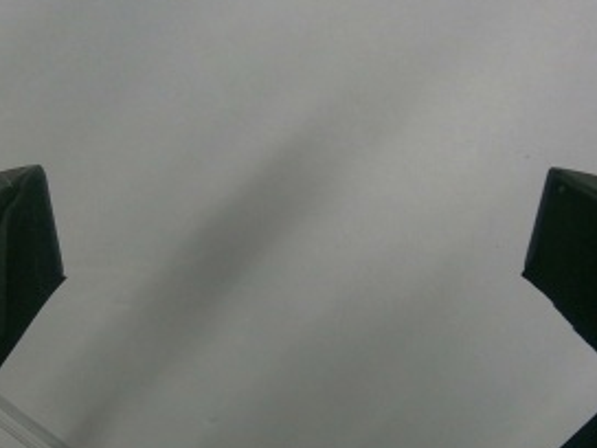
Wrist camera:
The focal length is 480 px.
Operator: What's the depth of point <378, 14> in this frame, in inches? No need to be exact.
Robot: 6 in
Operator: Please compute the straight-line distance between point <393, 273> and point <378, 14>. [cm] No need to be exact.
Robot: 9 cm
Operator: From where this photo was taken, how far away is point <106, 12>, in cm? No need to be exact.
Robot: 15 cm
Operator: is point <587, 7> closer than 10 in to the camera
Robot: yes
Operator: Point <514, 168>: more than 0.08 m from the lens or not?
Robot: yes
